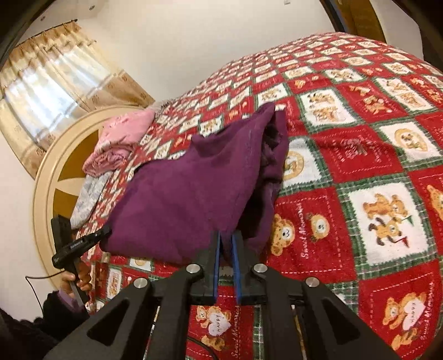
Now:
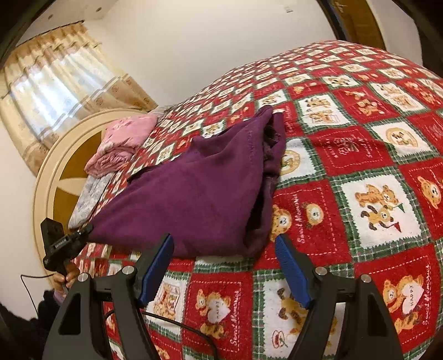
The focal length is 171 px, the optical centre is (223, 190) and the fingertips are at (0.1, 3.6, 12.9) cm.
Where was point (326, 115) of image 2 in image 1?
[331, 112]
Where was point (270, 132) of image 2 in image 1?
[272, 131]
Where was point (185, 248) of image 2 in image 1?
[179, 255]
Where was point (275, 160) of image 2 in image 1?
[277, 164]
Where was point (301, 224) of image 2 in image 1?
[306, 237]
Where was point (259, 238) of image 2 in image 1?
[256, 248]
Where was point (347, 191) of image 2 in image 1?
[354, 201]
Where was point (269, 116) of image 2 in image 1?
[270, 114]
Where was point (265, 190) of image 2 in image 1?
[265, 196]
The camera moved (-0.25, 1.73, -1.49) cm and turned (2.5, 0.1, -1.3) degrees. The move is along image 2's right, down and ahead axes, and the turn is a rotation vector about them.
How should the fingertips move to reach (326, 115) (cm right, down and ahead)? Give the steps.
Match in image 1: (331, 112)
Lens distortion: too large to triangulate
Estimated depth ≈ 22.8 cm
Right of the camera ≈ 17.5 cm
Down from the camera ≈ -12.8 cm
Offset = (right, down, depth) - fingertips = (17.5, -12.8, 22.8) - (0.1, 3.6, 12.9) = (17.4, -16.4, 9.9) cm
Between the fingers? no
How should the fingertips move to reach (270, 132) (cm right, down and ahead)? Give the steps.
Match in image 1: (272, 131)
Lens distortion: small
Without the rotation = (272, 131) rotated by (-2.5, -0.1, 1.3) degrees = (272, 140)
Disparity in y = 140 - 132 = 8 px, too small to triangulate
Estimated depth ≈ 22.9 cm
Right of the camera ≈ 6.9 cm
Down from the camera ≈ -8.4 cm
Offset = (right, down, depth) - fingertips = (6.9, -8.4, 22.9) - (0.1, 3.6, 12.9) = (6.8, -12.0, 10.0) cm
Between the fingers? no
